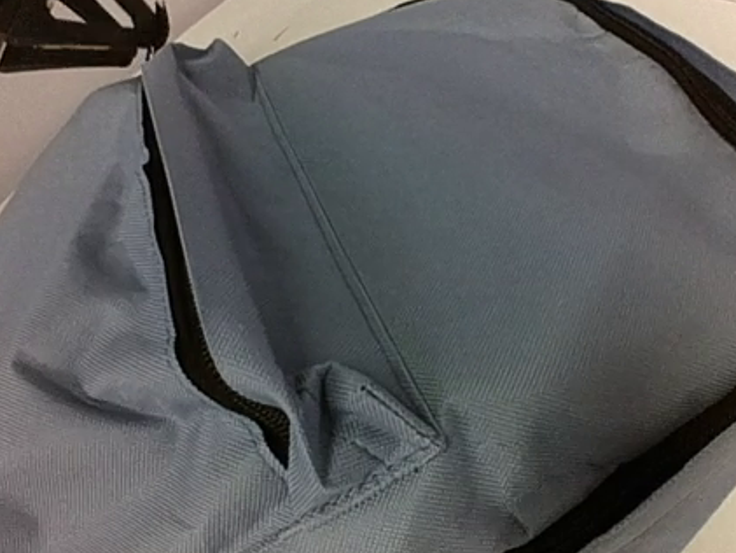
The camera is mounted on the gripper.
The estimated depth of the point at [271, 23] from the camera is 0.598 meters.
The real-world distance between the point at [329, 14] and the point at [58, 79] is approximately 0.298 meters.
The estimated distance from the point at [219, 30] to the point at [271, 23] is 0.071 meters.
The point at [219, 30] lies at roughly 0.627 meters from the camera.
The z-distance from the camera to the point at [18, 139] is 0.552 meters.
